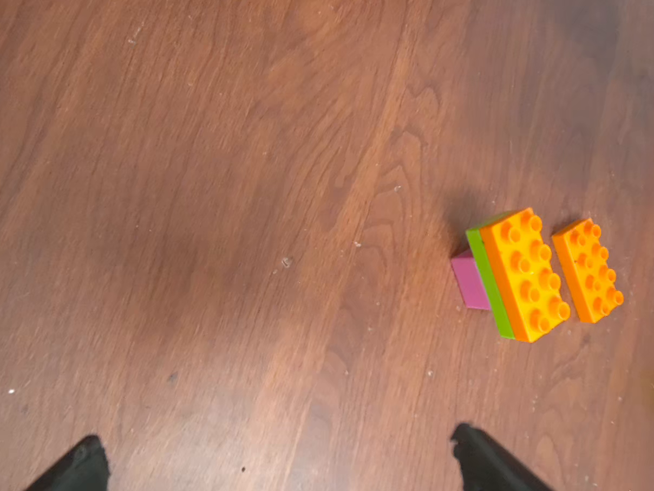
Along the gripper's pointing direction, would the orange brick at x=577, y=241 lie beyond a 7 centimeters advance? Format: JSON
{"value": true}
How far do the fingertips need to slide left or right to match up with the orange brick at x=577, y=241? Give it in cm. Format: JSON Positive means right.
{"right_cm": 20.0}
